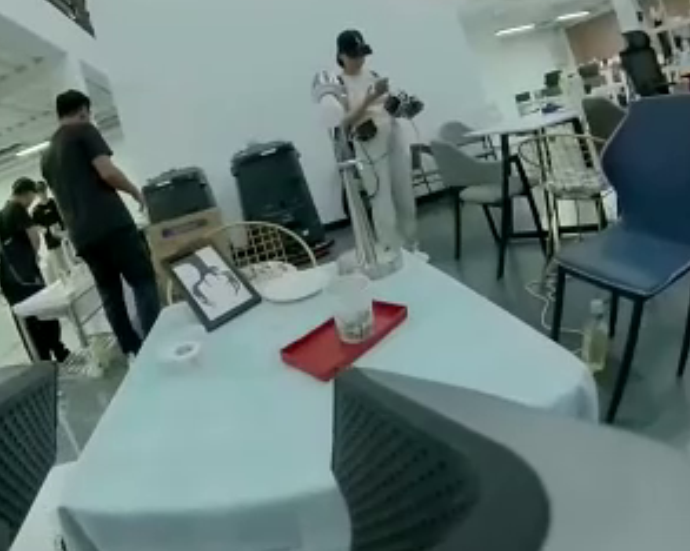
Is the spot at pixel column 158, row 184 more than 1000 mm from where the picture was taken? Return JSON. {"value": true}
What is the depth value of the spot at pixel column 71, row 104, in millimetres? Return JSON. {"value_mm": 1373}
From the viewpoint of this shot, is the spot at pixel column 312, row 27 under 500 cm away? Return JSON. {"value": true}
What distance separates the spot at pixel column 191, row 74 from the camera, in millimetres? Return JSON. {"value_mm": 2882}
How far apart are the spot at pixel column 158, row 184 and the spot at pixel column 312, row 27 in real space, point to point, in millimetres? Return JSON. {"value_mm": 2188}
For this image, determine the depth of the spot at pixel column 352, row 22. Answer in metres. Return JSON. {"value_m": 3.15}
